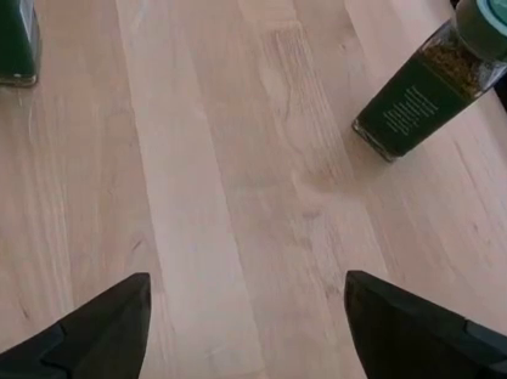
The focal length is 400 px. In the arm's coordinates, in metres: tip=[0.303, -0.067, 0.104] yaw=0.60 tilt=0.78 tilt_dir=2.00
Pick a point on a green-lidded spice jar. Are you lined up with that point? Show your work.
Green-lidded spice jar: at (496, 30)
Spot straight below the gripper: (194, 337)
Error right in the image ~ 0.125 m
Error up in the image ~ 0.128 m
Image right, in the arm's axes = (cos(yaw), sin(yaw)) = (cos(0.60), sin(0.60)) = (0.825, 0.565)
Image up, in the arm's axes = (-sin(yaw), cos(yaw)) = (-0.565, 0.825)
Move = error right * image right + error up * image up = 0.125 * (0.825, 0.565) + 0.128 * (-0.565, 0.825) = (0.031, 0.176) m
Goal = tip + move = (0.303, -0.067) + (0.031, 0.176) = (0.334, 0.109) m
Distance to move = sqrt(0.031**2 + 0.176**2) = 0.179 m
Lined up (within 0.02 m)? 0.179 >= 0.02, so no
